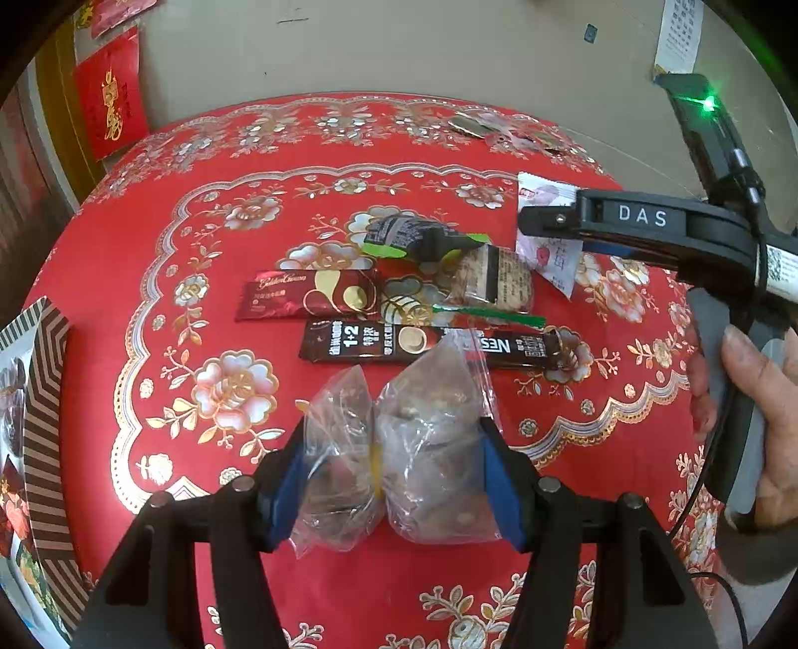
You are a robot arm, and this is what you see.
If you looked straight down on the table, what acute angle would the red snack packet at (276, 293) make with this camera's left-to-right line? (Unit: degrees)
3
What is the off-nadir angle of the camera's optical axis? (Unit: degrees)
33
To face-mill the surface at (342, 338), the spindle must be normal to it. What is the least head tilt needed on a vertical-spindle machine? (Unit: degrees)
7
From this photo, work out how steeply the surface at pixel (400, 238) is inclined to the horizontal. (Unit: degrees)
44
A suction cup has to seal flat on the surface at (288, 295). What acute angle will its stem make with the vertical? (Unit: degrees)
16
